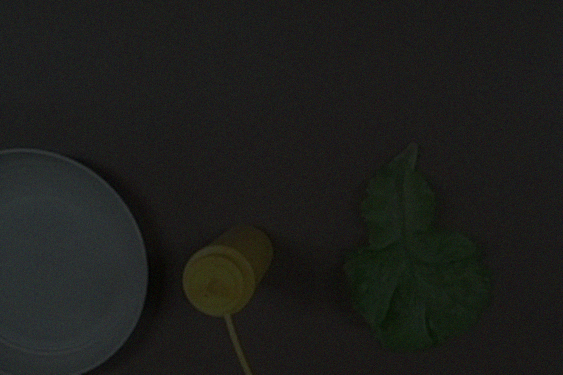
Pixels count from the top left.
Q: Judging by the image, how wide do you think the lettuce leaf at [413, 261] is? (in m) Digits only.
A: 0.096
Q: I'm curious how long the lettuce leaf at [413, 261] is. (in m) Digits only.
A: 0.141
